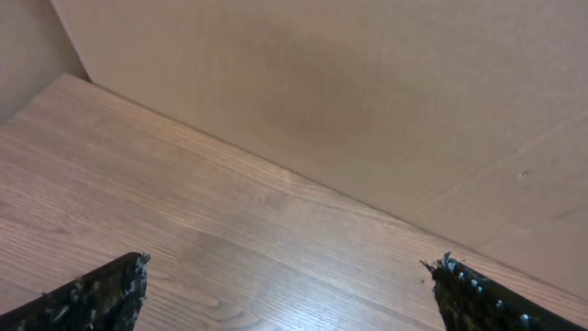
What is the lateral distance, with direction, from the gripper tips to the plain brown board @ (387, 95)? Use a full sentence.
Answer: Taken left-right from the claw, the plain brown board @ (387, 95) is located 11.1 centimetres right.
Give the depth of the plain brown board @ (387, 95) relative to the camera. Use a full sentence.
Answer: The distance from the camera to the plain brown board @ (387, 95) is 36.2 centimetres.
